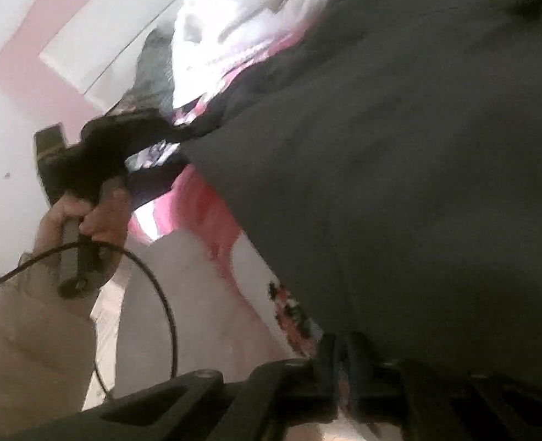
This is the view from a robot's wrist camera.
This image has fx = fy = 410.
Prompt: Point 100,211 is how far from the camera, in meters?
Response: 0.319 meters

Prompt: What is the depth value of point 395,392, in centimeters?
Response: 7.9 centimeters

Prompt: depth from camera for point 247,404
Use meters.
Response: 0.073 meters

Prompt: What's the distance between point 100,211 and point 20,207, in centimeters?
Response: 90.9 centimeters

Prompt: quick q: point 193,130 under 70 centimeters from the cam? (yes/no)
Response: yes

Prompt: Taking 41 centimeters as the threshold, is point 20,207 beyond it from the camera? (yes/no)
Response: yes

